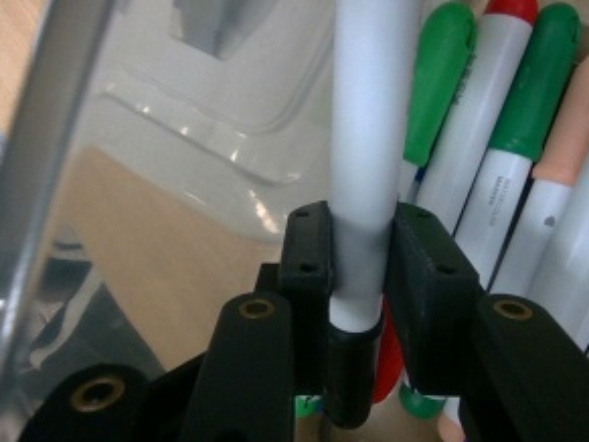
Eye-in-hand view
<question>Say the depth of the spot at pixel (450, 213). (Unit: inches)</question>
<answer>That's 5.3 inches.</answer>
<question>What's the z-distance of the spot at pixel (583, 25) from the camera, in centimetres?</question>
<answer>14.0 centimetres.</answer>
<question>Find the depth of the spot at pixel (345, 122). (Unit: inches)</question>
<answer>Looks like 3.3 inches.</answer>
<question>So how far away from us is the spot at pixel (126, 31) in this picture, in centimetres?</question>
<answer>It's roughly 19.8 centimetres from the lens.</answer>
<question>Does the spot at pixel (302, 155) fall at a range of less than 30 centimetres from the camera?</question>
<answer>yes</answer>
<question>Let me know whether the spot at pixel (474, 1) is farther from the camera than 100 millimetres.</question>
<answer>yes</answer>
